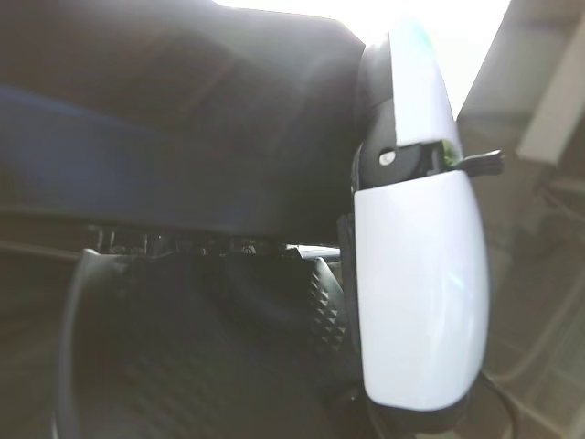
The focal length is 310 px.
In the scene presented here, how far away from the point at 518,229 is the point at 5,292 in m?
2.123

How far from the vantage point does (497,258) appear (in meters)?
1.768

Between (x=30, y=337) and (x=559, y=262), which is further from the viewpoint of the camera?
(x=559, y=262)

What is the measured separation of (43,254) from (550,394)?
243.1 centimetres

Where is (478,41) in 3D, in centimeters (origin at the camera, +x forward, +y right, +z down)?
(62.3, 37.1, -42.0)

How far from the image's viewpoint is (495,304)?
70.61 inches

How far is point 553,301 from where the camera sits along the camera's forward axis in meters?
1.698

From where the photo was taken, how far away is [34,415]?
1.316 feet

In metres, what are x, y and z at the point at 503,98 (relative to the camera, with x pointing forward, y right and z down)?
(1.682, 1.136, -0.808)

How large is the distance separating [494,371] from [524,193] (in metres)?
1.063

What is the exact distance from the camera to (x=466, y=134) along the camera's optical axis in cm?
181.9

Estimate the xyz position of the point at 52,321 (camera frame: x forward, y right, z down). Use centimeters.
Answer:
(50.5, -42.5, 13.6)

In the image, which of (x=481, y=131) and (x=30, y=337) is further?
(x=481, y=131)

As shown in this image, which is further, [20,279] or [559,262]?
[559,262]

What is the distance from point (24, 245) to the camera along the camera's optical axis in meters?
0.518

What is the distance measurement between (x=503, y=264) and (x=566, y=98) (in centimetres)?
91.2

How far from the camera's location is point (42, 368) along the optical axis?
1.481 ft

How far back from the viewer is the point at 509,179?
5.566ft

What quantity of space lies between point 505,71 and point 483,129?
322 mm

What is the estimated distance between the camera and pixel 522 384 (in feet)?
5.802

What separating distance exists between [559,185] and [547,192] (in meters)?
0.065
